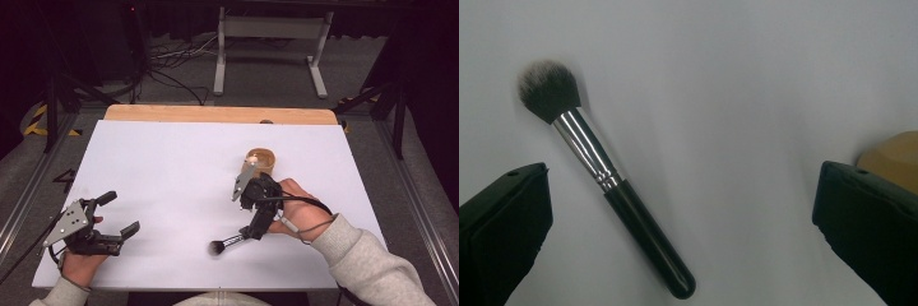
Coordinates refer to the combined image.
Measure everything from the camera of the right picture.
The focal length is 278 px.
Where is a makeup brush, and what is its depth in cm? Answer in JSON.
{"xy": [598, 161], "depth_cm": 16.4}
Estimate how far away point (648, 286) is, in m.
0.173
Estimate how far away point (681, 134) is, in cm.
18.0
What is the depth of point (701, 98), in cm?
18.2
